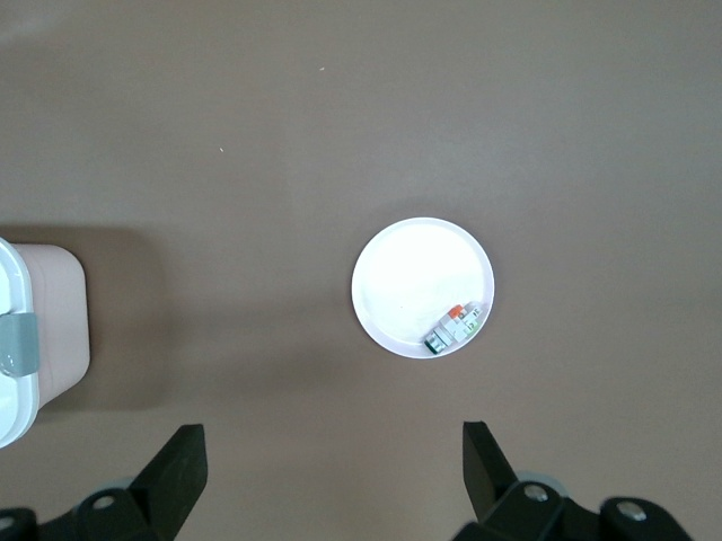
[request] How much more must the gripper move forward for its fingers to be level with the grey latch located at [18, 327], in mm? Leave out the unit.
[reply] 274
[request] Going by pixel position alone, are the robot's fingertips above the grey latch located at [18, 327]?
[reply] no
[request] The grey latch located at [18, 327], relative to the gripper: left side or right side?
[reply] left
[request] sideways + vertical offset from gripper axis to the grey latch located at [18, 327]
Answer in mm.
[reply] left 334 and down 27
